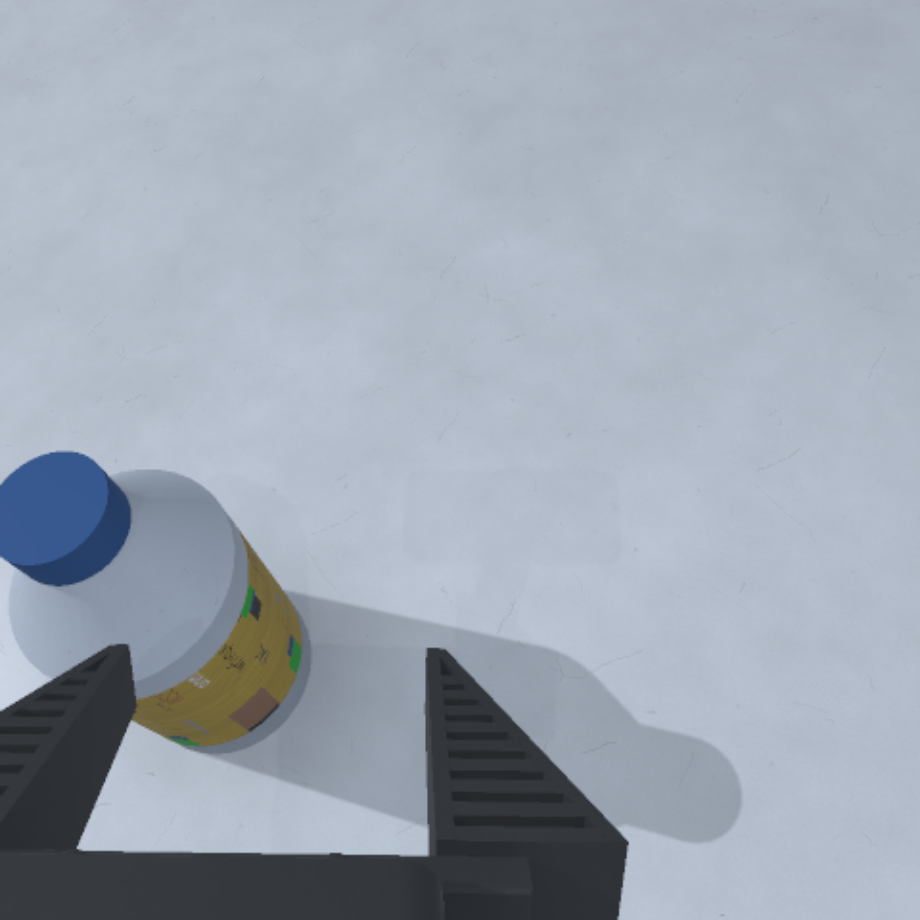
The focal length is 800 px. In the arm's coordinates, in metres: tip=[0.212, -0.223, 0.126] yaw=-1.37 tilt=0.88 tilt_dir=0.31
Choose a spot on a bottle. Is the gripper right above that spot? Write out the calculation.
Bottle: pixel (150, 597)
Where the gripper would land if lowered vertically: (377, 775)
Offset right in the picture ~ -0.041 m
Offset up in the picture ~ 0.027 m
Picture right, in the arm's axes = (cos(yaw), sin(yaw)) = (cos(-1.37), sin(-1.37)) = (0.199, -0.980)
Picture up, in the arm's axes = (-sin(yaw), cos(yaw)) = (0.980, 0.199)
Move = offset right * picture right + offset up * picture up = -0.041 * (0.199, -0.980) + 0.027 * (0.980, 0.199) = (0.018, 0.046) m
Target = tip + move = (0.212, -0.223) + (0.018, 0.046) = (0.230, -0.177) m
Length of the move = sqrt(0.018**2 + 0.046**2) = 0.049 m
Lined up (within 0.02 m)? 0.049 >= 0.02, so no
